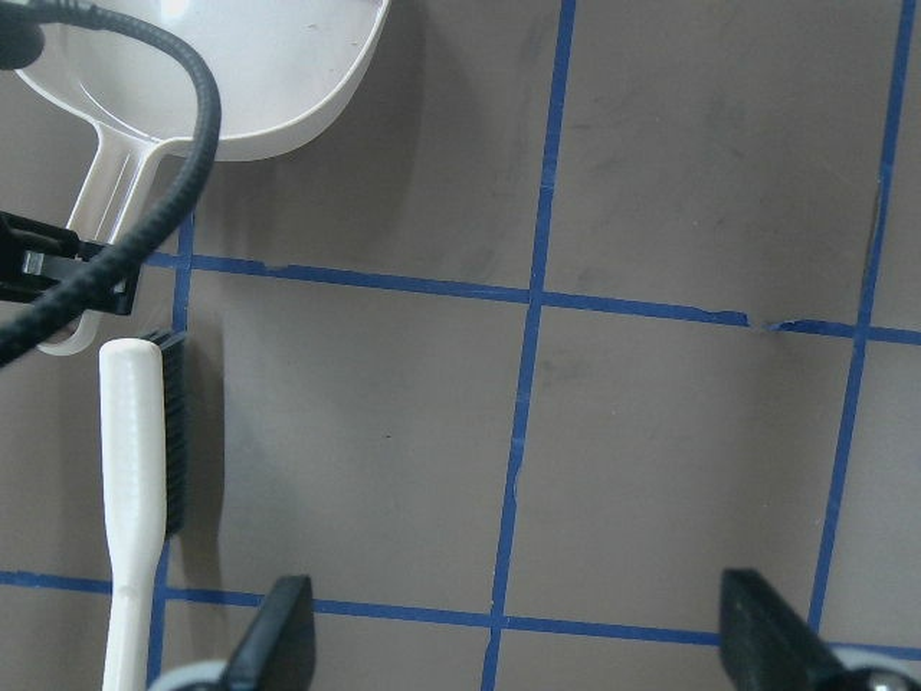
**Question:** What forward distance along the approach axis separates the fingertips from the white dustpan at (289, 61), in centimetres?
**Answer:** 30.8 centimetres in the pointing direction.

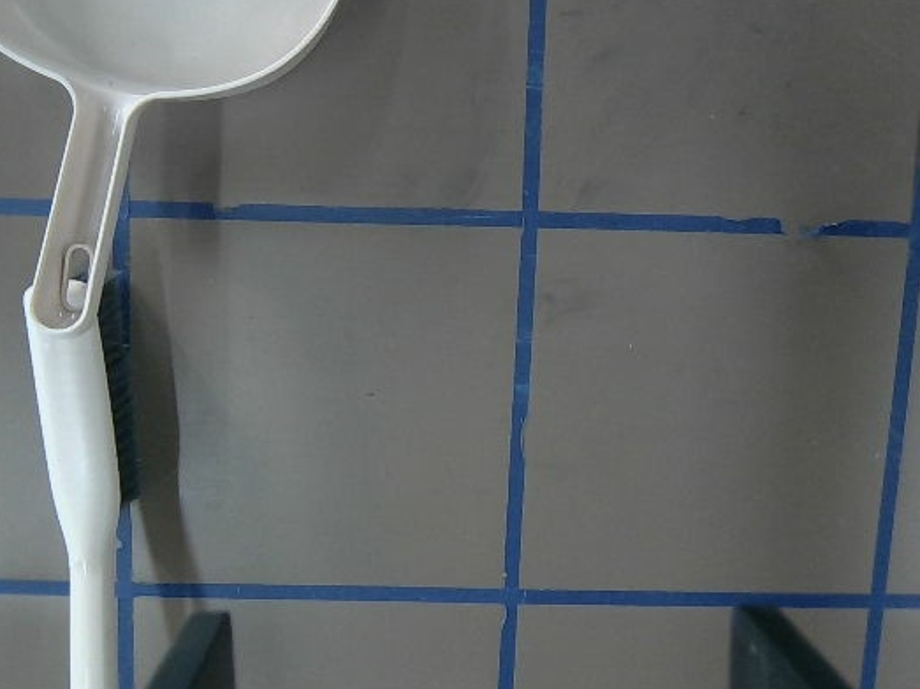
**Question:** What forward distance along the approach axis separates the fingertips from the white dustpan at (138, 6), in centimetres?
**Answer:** 32.8 centimetres in the pointing direction.

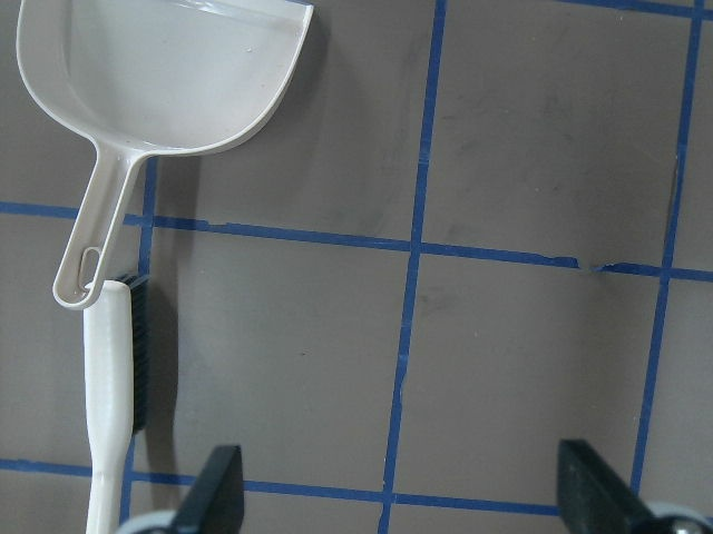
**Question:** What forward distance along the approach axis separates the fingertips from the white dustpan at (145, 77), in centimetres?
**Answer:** 31.6 centimetres in the pointing direction.

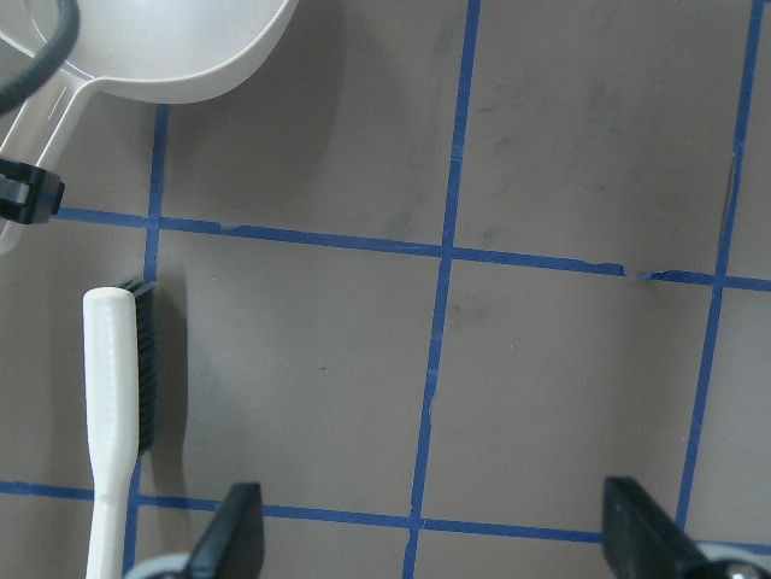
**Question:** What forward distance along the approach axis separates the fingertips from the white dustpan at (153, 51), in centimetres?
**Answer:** 28.7 centimetres in the pointing direction.

